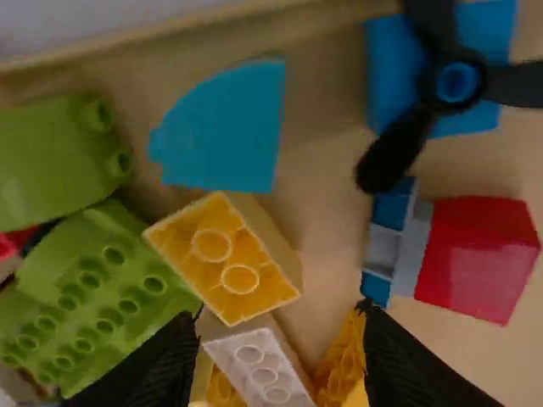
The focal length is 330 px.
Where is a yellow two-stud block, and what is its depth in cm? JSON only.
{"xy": [239, 264], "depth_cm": 11.2}
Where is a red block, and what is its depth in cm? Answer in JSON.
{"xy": [475, 259], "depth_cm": 10.4}
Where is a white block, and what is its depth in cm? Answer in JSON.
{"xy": [259, 360], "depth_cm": 15.0}
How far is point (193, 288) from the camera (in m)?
0.114
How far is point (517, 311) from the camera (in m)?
0.149
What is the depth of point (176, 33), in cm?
9.9
